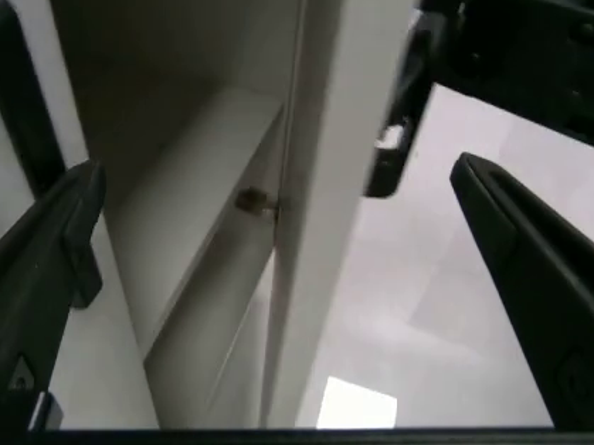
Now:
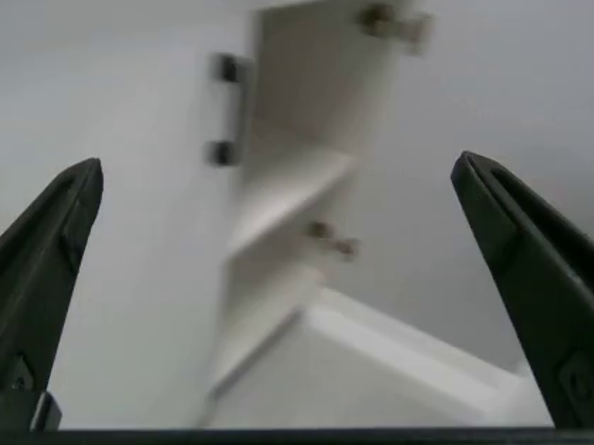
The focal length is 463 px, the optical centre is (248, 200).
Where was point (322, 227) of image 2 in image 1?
[262, 199]
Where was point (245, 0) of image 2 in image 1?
out of view
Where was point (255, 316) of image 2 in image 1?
[207, 346]
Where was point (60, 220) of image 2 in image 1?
on the gripper
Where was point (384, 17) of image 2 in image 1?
out of view
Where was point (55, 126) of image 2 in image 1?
out of view
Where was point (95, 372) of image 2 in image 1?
out of view
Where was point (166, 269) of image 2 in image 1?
out of view
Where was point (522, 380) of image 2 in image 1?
hidden
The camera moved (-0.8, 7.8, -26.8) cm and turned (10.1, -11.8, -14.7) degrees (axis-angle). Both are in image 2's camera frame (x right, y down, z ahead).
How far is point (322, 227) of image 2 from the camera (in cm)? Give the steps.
Match in image 1: (262, 199)
Lens distortion: small
Without the rotation = (262, 199) rotated by (-10.1, 11.8, 14.7) degrees = (349, 298)
Disparity in y = 298 - 227 = 71 px
Pixels from centre = 298 - 200 = 98 px
Depth = (focal length * move down - pixels from centre * move ahead) / disparity = (463 * 7.8 - 98 * (-26.8)) / 71 = (3611.4 - (-2626.4)) / 71 = 6237.8 / 71 = 87.9 cm
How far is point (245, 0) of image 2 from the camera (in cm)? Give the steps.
Match in image 1: out of view, so can't triangulate
Estimated depth ~ 38.2 cm
